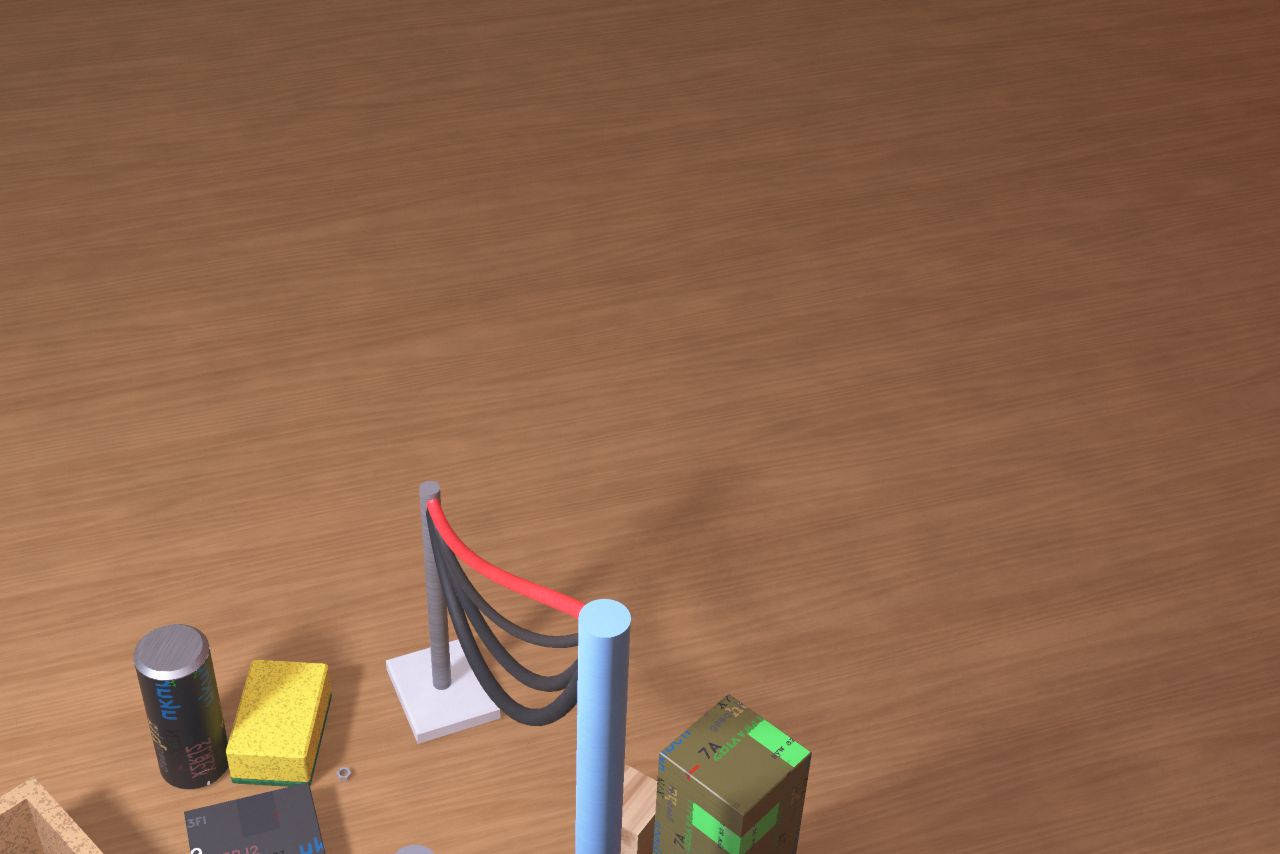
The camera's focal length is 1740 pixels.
Is the surface at [739, 526] farther from the camera than the can at [182, 705]? Return a boolean.
True
Is the surface at [774, 747] farther from the camera than the sponge at [279, 723]? Return a boolean.
False
When you look at this photo, can you tell me which of the two, the surface at [1090, 145] or the surface at [644, 674], is positioned farther away from the camera that took it?
The surface at [1090, 145], I'd say.
